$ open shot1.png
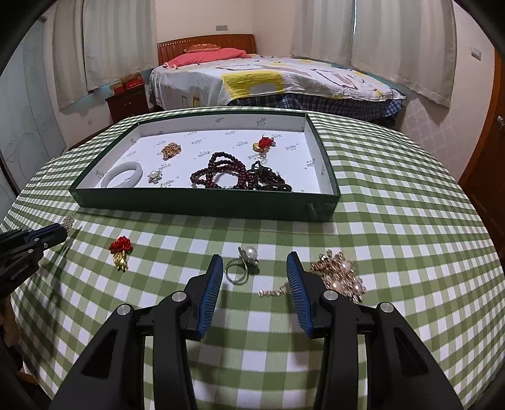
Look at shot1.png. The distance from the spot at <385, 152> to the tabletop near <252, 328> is 352 millimetres.
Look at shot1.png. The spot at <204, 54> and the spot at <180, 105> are 1336 millimetres apart.
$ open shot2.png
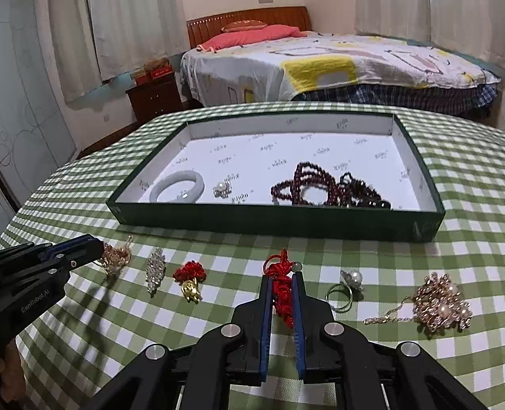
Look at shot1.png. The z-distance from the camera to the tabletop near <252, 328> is 115 millimetres.
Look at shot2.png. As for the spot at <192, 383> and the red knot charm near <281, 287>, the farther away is the red knot charm near <281, 287>.
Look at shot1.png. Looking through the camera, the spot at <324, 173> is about 196 millimetres away.
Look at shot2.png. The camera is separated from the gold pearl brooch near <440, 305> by 114 millimetres.
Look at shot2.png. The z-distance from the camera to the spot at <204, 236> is 227 millimetres.
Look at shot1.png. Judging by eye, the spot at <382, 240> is 160 millimetres from the camera.
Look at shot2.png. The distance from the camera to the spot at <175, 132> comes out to 371 millimetres.
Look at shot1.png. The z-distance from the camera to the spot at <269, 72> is 525 millimetres.
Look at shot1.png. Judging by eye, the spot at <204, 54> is 1539 millimetres from the camera.
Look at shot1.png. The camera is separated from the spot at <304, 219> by 176 millimetres.
